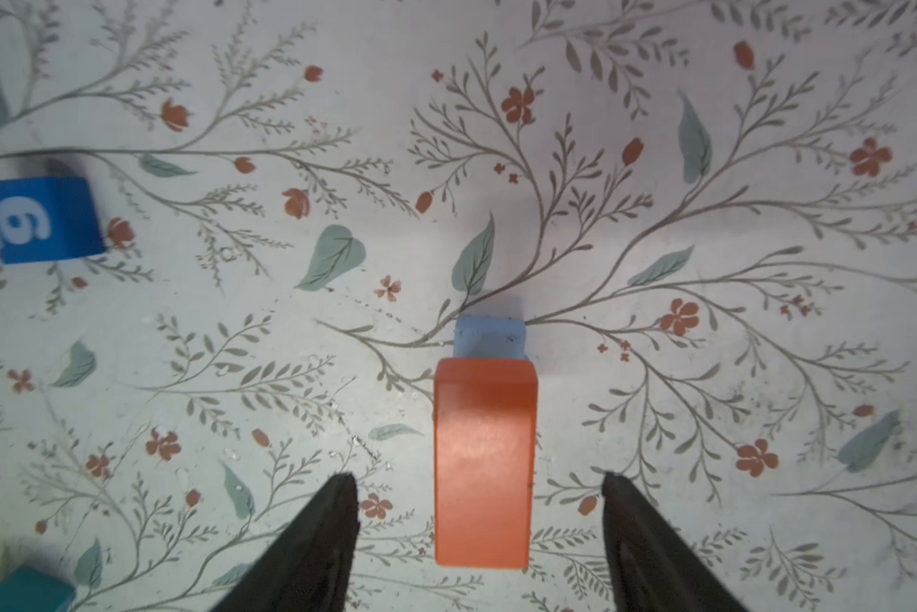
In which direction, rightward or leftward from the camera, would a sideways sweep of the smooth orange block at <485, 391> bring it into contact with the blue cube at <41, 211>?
Leftward

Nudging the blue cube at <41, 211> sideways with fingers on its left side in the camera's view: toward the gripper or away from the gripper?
Toward the gripper

